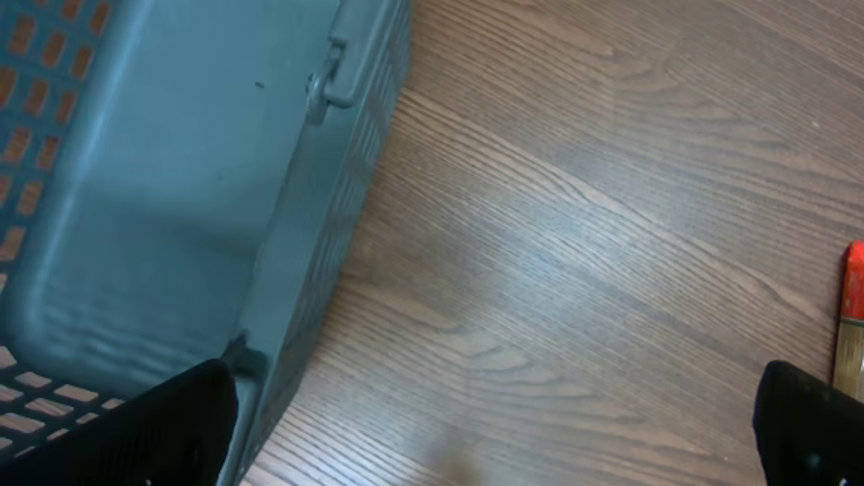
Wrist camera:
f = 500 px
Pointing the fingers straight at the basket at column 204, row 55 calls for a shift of 23.9 cm to the left and 1.1 cm up.
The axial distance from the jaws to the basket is 35.8 cm.
